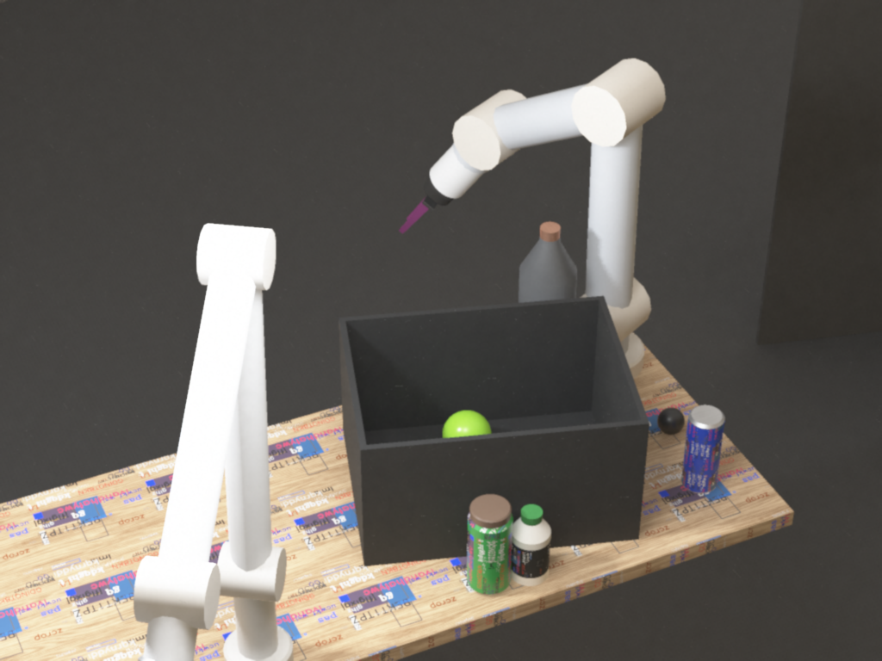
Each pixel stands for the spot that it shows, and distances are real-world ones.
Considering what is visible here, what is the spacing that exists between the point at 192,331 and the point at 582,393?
5.417 feet

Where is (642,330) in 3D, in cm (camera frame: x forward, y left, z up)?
(434.7, -47.0, 0.1)

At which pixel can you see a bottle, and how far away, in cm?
[531, 547], 257.4 cm

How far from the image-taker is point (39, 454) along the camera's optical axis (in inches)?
157.15

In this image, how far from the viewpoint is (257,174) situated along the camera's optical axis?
487.7 centimetres

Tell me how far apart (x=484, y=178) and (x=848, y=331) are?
1.07 meters

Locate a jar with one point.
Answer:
(489,544)

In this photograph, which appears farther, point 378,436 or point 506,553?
point 378,436

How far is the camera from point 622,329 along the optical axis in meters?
2.91

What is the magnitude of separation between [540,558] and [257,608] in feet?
1.38

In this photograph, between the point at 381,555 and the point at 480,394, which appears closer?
the point at 381,555

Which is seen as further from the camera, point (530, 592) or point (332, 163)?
point (332, 163)

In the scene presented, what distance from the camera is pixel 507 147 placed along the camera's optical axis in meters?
2.95

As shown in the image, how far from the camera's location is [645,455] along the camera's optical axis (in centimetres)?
259.6

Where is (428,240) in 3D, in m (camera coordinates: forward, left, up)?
(4.636, 0.031, 0.224)

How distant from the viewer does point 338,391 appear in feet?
13.66

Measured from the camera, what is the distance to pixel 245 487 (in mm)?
2294

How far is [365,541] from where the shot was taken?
2.62 metres

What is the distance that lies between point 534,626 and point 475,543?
3.585ft
